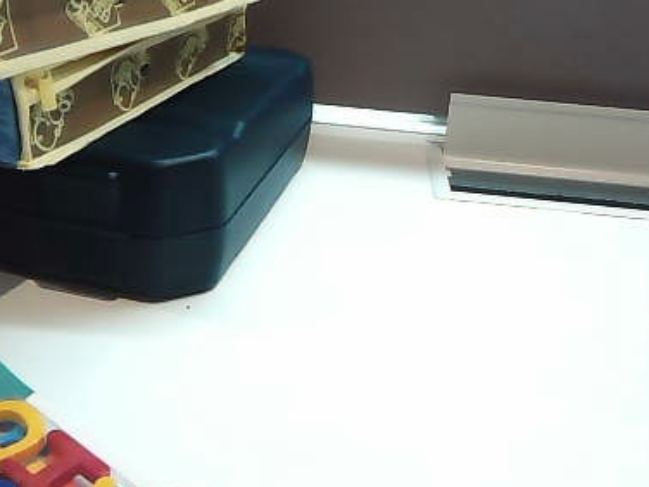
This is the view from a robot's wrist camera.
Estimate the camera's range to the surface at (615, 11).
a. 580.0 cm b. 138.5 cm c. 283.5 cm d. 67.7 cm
d.

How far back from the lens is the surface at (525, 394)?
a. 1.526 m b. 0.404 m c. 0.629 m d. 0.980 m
b.

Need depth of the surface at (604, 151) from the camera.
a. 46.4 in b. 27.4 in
b.

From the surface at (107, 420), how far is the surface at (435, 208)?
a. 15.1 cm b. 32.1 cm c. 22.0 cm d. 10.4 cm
b.

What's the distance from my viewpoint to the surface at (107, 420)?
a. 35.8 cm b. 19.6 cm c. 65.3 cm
a.

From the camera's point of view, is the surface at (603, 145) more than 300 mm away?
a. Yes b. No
a.

